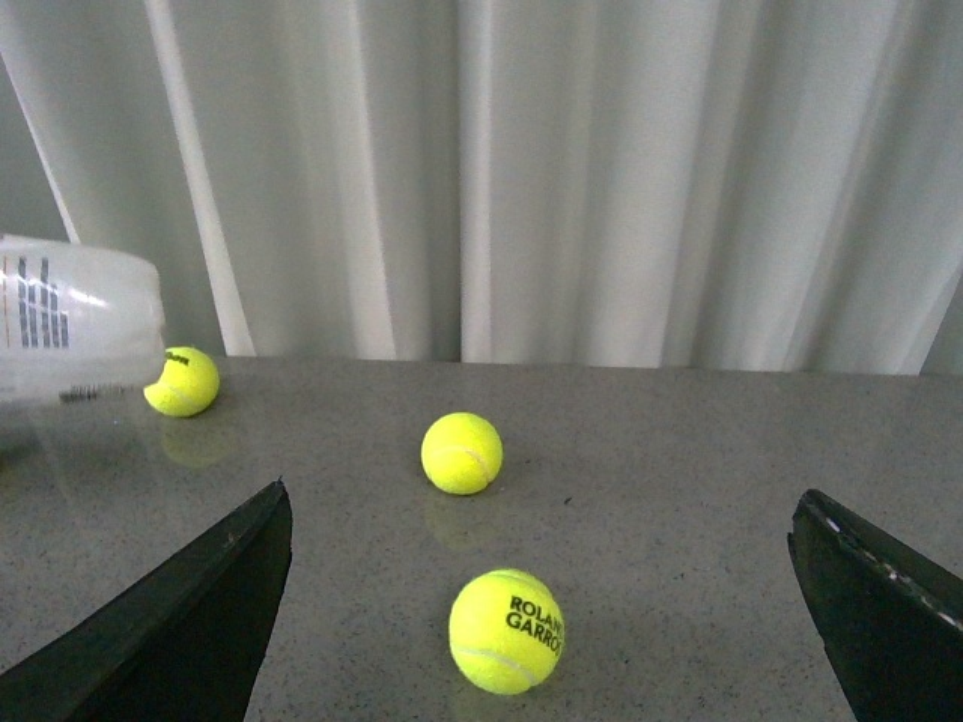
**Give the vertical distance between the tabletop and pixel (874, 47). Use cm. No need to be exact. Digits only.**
34

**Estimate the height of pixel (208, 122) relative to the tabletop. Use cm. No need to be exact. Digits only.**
27

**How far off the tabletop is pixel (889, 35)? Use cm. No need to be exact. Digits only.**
35

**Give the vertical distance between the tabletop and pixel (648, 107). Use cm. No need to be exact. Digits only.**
28

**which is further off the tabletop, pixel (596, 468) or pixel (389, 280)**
pixel (389, 280)

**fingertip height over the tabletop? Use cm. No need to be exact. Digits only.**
28

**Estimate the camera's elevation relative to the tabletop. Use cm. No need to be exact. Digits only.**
34

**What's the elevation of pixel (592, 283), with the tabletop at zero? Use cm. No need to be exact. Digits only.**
9

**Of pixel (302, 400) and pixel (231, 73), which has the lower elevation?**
pixel (302, 400)

